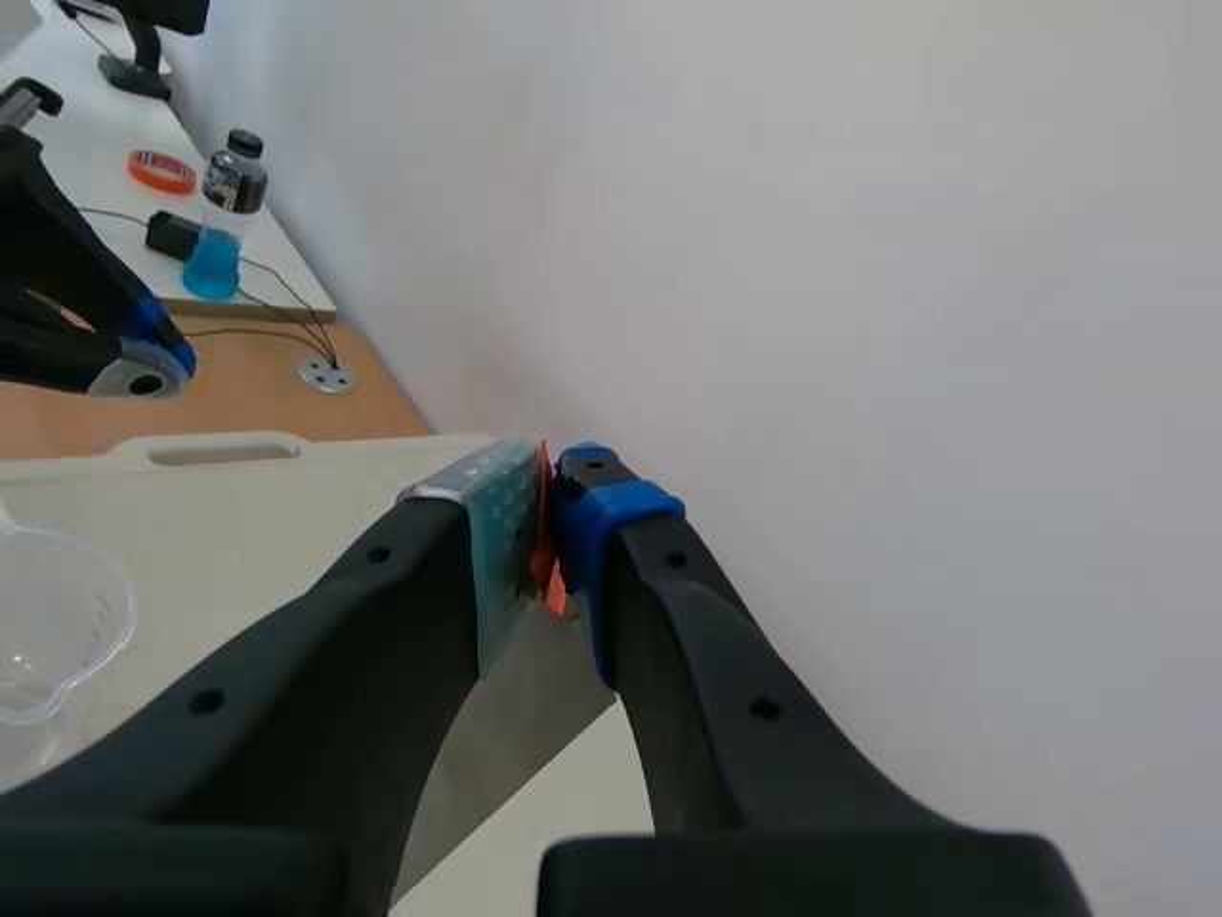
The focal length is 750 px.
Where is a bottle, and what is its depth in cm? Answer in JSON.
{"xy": [235, 180], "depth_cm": 89.5}
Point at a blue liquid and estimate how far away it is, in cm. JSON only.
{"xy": [210, 272], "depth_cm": 97.0}
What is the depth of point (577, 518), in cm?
11.1
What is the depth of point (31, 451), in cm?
68.7
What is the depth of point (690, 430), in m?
0.753
